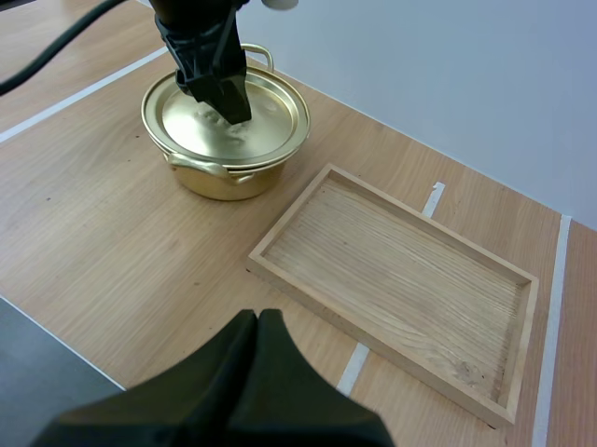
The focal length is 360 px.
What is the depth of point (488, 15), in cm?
37.7
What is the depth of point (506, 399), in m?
0.303
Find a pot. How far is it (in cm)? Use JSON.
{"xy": [219, 171], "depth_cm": 31.4}
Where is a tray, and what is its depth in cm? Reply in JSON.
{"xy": [396, 270], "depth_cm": 37.6}
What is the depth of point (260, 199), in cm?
41.2
